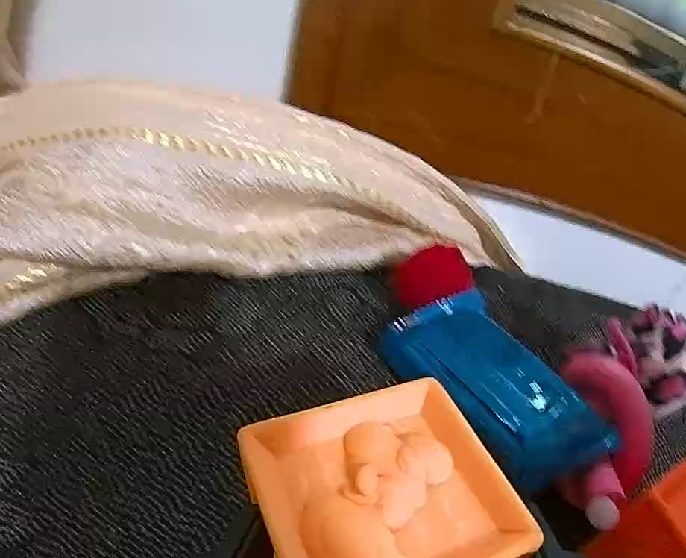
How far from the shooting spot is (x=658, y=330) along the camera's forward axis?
0.16 m

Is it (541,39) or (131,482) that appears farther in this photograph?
(541,39)

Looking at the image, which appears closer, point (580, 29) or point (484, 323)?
point (484, 323)

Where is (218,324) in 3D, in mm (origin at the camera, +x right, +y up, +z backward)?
(-60, -20, -213)

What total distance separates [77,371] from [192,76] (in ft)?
0.63

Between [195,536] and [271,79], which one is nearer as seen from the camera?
[195,536]

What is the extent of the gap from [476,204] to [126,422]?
0.787ft

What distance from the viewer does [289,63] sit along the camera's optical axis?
0.26 meters

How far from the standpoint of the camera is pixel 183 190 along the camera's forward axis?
0.734 feet

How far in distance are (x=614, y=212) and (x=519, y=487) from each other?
228mm

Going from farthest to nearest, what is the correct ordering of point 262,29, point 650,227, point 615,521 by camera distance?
1. point 650,227
2. point 262,29
3. point 615,521

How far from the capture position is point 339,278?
0.848ft

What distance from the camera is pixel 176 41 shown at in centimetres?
25.4

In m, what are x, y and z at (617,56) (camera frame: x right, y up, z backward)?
(0.198, 0.187, -0.280)

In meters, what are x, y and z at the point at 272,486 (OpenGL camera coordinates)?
(-0.016, -0.043, -0.090)

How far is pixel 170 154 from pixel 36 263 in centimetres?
8.6

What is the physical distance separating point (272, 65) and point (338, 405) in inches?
9.05

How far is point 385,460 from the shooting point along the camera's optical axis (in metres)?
0.10

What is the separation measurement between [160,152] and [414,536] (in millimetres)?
212

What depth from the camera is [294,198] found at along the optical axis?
9.63 inches

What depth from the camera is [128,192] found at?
212 millimetres

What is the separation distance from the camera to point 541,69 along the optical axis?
9.27 inches

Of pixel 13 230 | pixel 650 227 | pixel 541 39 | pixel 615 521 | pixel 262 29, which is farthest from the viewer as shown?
pixel 650 227
